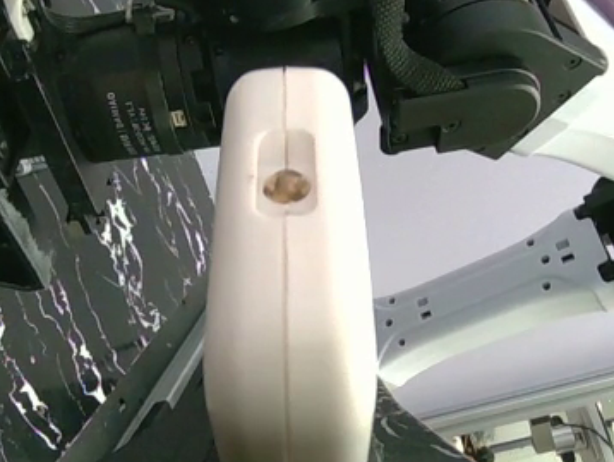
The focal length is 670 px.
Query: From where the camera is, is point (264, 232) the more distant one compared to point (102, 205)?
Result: No.
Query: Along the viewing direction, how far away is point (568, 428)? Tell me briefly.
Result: That's 107.6 centimeters.
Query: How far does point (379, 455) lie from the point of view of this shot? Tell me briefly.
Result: Depth: 8.5 centimeters.
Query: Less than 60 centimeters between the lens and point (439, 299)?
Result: Yes.
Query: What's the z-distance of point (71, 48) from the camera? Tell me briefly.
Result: I'd estimate 24.4 centimeters.
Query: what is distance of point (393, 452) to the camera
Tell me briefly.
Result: Around 8.7 centimeters.
